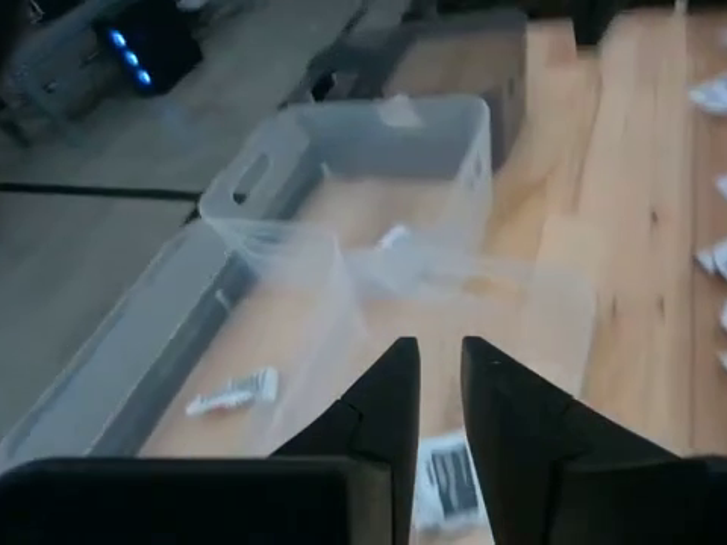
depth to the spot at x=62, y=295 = 204.1 cm.
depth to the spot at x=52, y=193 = 272.6 cm.
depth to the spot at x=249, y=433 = 32.4 cm.
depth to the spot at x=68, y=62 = 310.9 cm.
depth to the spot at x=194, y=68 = 334.5 cm.
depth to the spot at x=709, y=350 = 25.8 cm.
